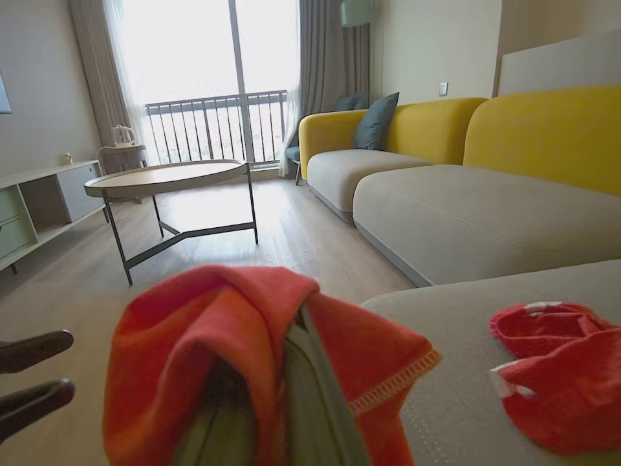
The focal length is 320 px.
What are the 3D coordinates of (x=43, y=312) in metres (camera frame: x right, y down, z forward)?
(-1.133, 0.340, 1.211)

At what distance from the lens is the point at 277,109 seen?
357.8cm

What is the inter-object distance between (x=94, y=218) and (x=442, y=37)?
10.012 feet

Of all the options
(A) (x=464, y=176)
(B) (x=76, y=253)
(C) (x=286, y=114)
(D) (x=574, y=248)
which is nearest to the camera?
(D) (x=574, y=248)

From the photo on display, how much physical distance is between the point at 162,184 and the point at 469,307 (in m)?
1.152

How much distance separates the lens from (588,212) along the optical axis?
845 millimetres

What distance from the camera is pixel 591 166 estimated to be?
42.80 inches

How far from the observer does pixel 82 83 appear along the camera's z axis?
2.777 meters

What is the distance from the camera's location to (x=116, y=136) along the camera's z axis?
2.893 m

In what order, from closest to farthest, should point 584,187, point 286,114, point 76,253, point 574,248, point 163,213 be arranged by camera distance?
point 574,248 < point 584,187 < point 76,253 < point 163,213 < point 286,114

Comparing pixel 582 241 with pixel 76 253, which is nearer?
pixel 582 241

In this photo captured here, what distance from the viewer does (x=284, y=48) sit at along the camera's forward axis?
335.6cm

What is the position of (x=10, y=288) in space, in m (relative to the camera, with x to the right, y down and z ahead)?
(-1.542, 0.288, 1.435)

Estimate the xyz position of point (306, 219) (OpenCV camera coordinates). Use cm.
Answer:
(-2.9, -9.2, 212.4)

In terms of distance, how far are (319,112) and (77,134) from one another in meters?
2.390

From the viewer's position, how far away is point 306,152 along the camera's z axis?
2.822 m

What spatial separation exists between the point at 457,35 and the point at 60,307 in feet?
8.782

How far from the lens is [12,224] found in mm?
1389

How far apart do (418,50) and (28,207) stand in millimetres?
2937

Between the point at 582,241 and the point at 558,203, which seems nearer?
the point at 582,241

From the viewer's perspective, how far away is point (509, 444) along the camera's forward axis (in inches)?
11.43

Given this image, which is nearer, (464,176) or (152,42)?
(464,176)

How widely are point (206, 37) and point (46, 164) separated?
2015 millimetres
